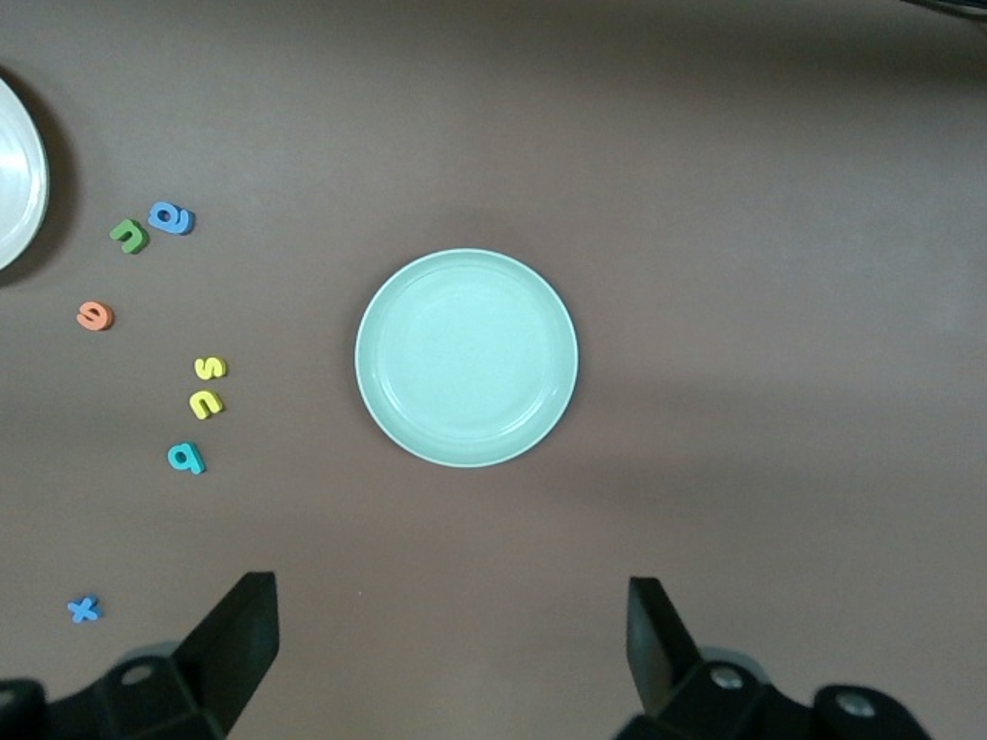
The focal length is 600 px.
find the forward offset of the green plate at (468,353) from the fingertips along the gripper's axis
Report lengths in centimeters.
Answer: 39.7cm
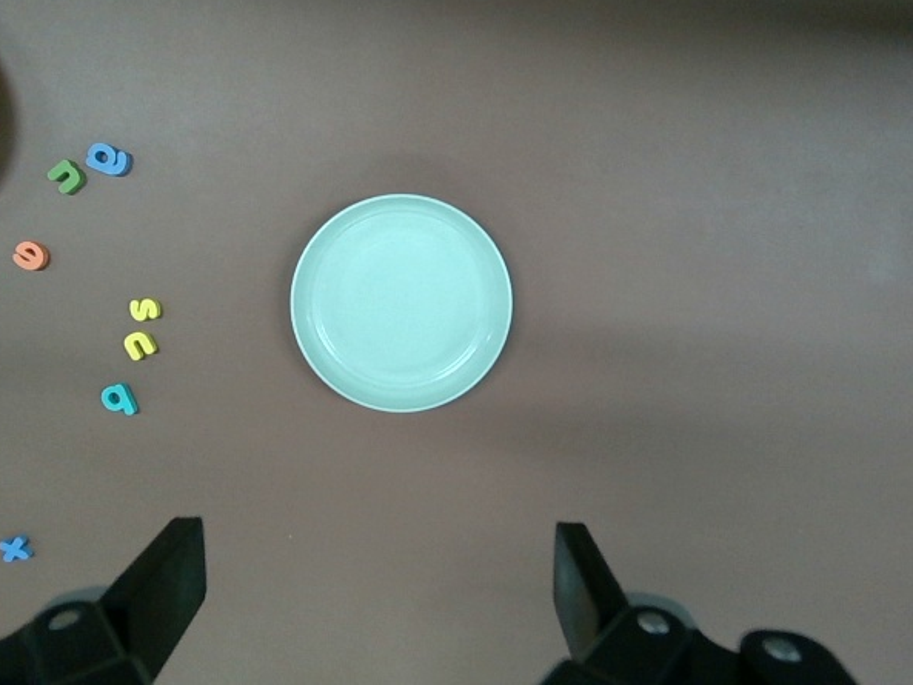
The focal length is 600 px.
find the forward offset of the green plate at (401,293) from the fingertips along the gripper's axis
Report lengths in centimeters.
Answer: 39.7cm
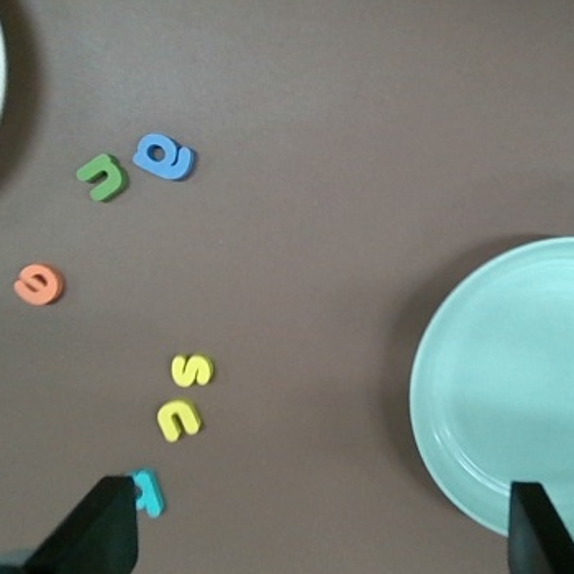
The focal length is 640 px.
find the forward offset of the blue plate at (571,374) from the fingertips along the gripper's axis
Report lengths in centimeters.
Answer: 24.3cm
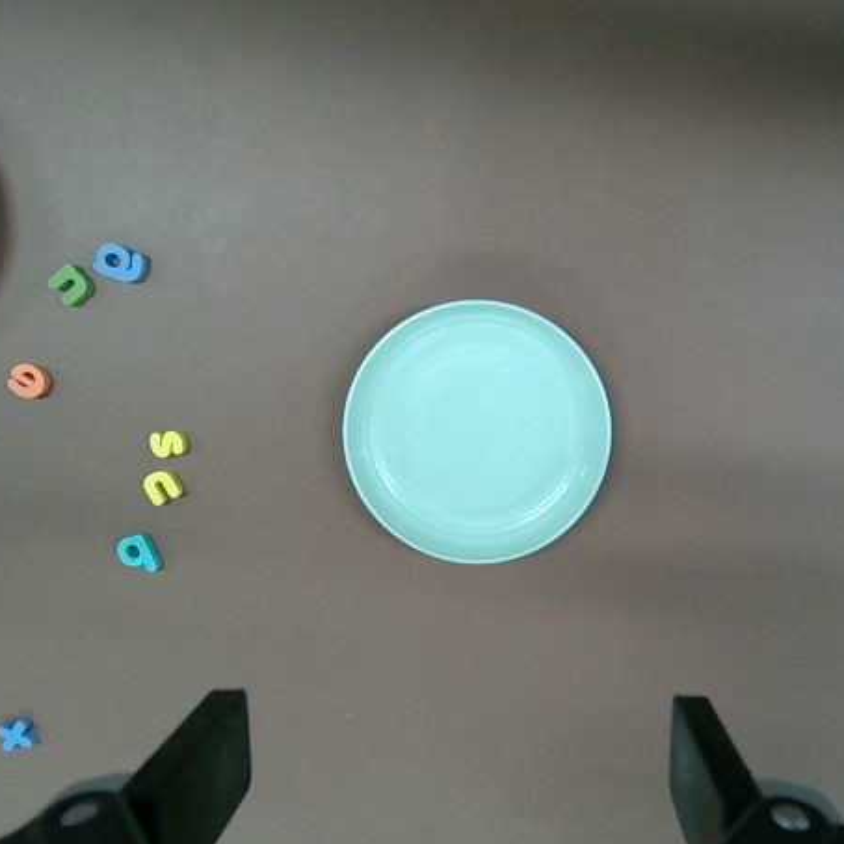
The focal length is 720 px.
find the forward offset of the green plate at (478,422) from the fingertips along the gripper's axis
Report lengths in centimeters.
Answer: 39.6cm
